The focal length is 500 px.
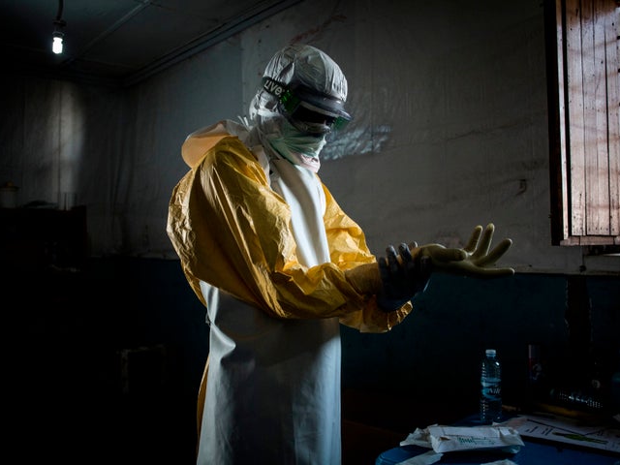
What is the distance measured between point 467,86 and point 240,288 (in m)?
1.34

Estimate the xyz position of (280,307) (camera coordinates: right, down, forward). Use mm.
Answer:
(-63, 161, 1071)

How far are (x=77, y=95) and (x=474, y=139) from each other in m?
3.33

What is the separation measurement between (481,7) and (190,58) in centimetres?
224

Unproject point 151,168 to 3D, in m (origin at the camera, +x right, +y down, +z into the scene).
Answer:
(-1.21, -0.49, 3.83)

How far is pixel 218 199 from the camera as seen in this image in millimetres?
1098

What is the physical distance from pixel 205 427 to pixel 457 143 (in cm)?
140

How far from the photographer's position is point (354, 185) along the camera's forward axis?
2.39 metres

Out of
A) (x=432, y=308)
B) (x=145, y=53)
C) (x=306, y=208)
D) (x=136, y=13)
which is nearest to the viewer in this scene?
(x=306, y=208)

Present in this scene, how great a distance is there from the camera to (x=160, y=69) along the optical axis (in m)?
3.78

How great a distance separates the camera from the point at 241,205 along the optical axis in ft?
3.56

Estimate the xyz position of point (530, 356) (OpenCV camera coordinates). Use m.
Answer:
(0.74, 0.42, 1.67)

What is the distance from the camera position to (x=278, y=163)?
1.36 metres

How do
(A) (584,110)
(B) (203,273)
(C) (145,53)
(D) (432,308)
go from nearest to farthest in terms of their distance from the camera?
(B) (203,273)
(A) (584,110)
(D) (432,308)
(C) (145,53)

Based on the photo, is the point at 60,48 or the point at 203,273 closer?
the point at 203,273

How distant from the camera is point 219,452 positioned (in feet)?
3.98

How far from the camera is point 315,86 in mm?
1276

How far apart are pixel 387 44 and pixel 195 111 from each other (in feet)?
5.47

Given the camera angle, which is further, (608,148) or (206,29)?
(206,29)

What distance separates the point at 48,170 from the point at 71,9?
4.87 ft

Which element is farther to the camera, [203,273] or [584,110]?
[584,110]

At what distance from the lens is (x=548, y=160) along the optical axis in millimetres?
1720

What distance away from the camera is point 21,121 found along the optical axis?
3.77 metres
